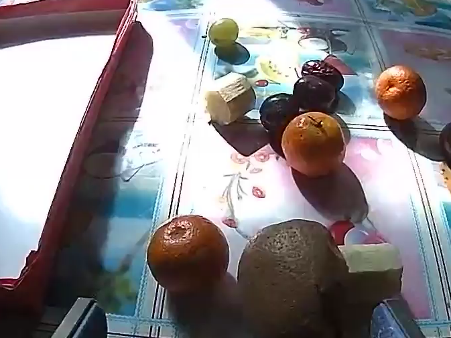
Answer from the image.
Prompt: Hooking the orange near 311,140 and towing it leftward across the picture would take it which way, toward the centre or away from the centre?
A. toward the centre
B. away from the centre
Response: A

Prompt: If you pull the orange near 311,140 toward the centre of the photo, on which side of it are you, right or left?
A. left
B. right
Response: A

